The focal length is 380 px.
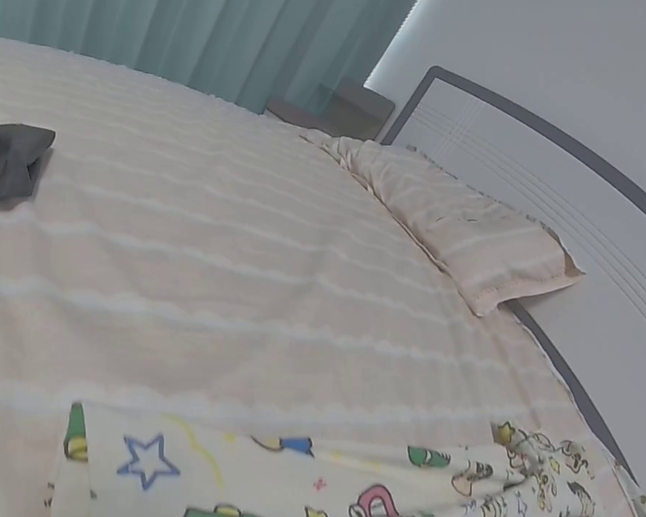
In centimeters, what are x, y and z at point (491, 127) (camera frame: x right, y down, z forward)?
(53.3, -41.5, 121.9)

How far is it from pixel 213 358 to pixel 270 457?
8.2 centimetres

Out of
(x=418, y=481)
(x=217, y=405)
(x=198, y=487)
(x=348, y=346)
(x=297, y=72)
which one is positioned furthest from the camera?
(x=297, y=72)

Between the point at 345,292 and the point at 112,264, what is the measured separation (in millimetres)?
249

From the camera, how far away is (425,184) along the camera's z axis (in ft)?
3.401

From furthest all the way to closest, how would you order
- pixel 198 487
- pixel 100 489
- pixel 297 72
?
pixel 297 72
pixel 198 487
pixel 100 489

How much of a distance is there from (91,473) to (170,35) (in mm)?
1479

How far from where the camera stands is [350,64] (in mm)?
1704

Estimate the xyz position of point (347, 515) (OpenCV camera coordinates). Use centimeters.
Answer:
(2.1, 12.6, 16.8)

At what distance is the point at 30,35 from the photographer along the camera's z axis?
3.091 feet

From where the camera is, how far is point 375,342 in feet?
1.205

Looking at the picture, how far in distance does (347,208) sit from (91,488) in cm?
67.6

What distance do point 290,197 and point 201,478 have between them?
50.2 centimetres

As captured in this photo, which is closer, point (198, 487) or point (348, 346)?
point (198, 487)

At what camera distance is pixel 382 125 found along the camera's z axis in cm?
155.5

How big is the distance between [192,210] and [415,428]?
28.6cm

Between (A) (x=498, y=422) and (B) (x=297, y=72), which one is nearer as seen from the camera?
(A) (x=498, y=422)

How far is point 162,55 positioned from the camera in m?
1.244

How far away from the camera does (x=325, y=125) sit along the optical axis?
1.666 metres

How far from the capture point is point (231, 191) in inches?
18.69

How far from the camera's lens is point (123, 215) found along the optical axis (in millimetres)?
294

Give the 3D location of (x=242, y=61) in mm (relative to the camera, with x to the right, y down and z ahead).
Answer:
(-255, -769, 1428)

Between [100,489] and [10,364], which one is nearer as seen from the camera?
[100,489]
